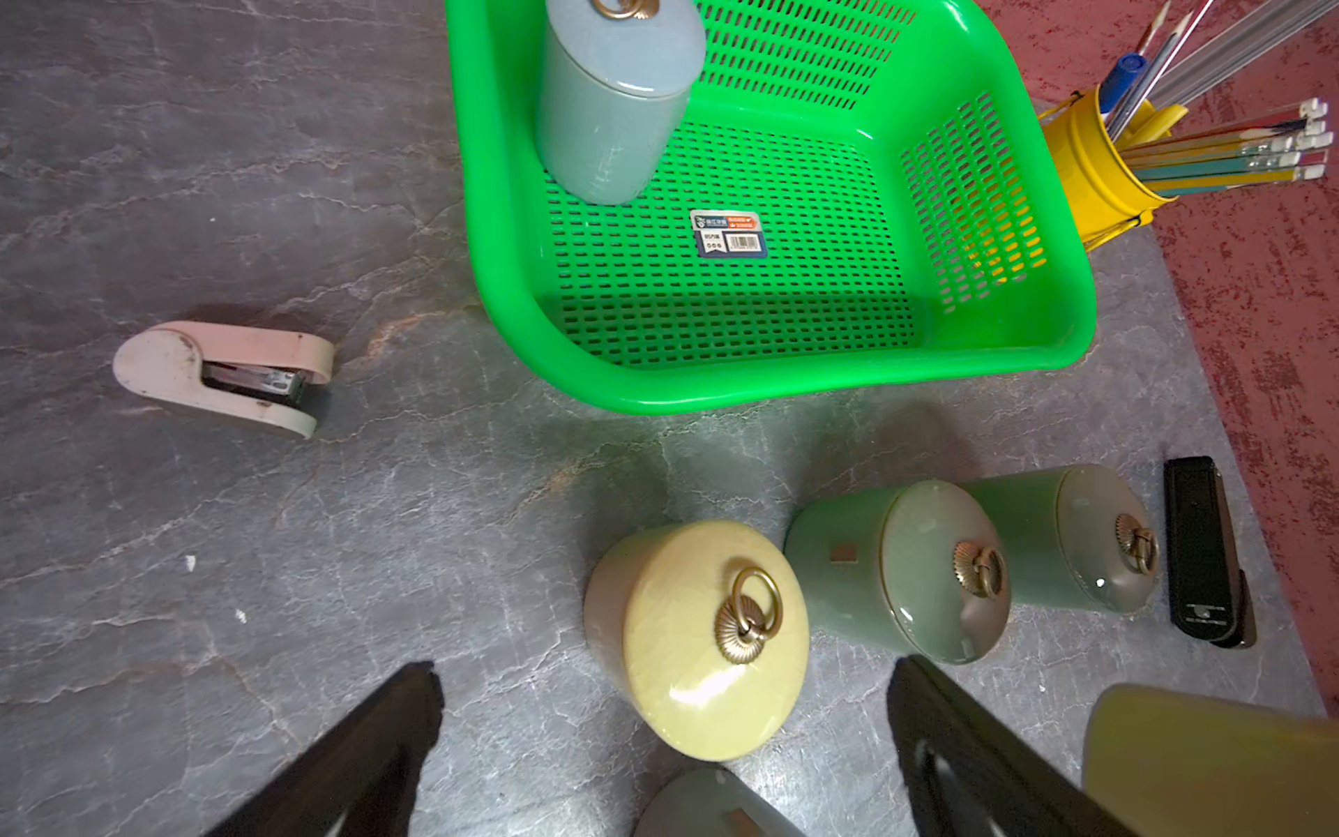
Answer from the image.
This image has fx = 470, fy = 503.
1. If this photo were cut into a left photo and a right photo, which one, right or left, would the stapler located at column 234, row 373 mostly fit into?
left
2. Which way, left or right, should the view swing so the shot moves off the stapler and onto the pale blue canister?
right
